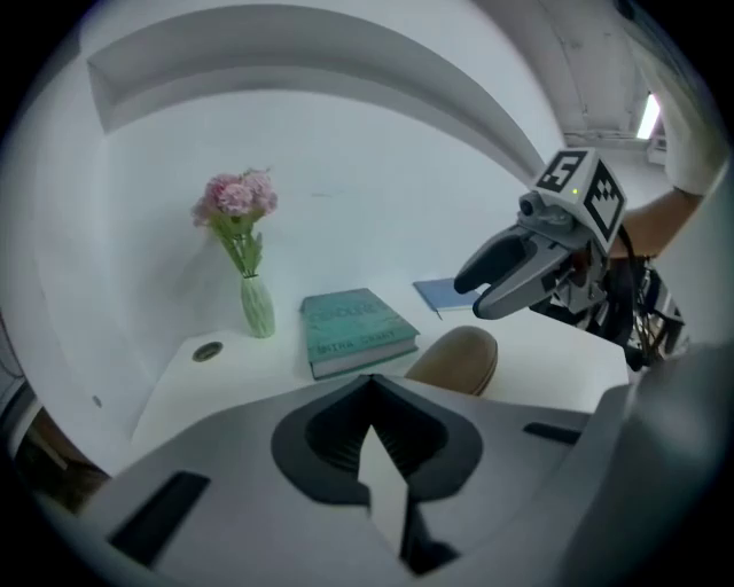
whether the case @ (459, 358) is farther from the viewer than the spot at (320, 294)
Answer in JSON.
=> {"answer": false}
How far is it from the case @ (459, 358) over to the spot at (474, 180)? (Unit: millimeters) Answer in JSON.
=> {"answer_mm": 718}
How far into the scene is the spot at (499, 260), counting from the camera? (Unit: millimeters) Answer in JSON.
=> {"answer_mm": 188}
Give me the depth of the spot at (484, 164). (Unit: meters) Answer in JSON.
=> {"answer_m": 0.548}
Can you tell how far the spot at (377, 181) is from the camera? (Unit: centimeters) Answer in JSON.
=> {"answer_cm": 41.1}
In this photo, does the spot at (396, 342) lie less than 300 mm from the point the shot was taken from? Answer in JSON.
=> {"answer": true}
